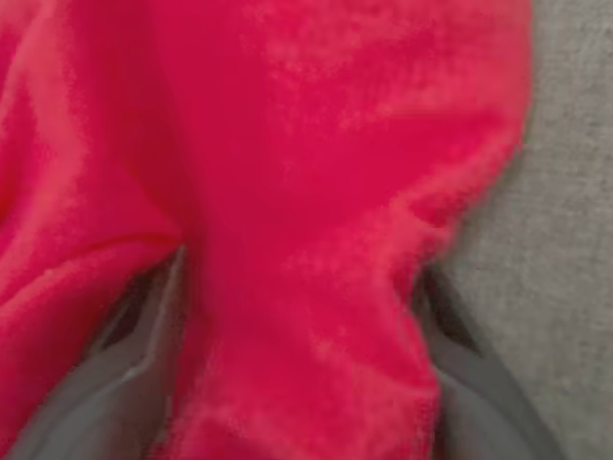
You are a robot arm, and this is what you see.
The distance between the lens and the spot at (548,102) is 110 mm.
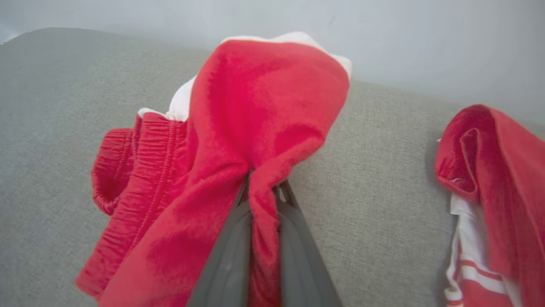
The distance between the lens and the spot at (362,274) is 129 mm.
